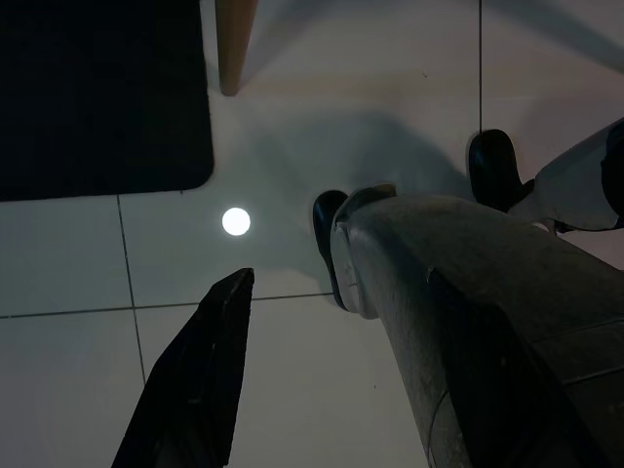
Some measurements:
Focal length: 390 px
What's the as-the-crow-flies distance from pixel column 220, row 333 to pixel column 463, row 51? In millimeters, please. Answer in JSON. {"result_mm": 630}
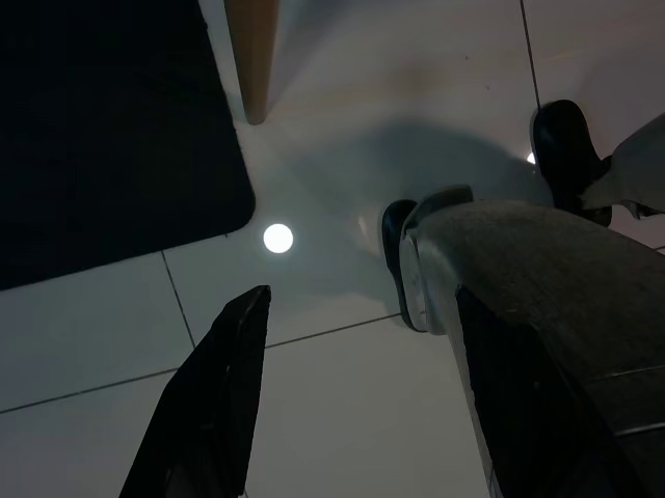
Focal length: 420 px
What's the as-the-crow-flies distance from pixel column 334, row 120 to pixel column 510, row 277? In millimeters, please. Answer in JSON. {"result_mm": 447}
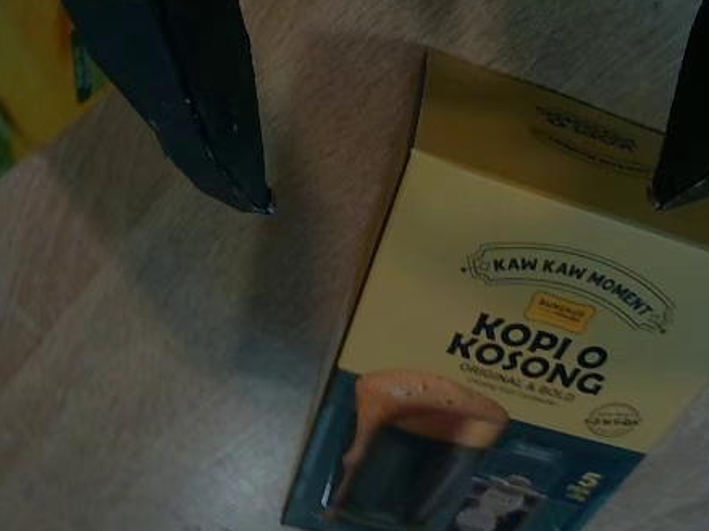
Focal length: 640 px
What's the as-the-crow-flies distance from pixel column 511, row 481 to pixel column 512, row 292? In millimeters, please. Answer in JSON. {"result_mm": 68}
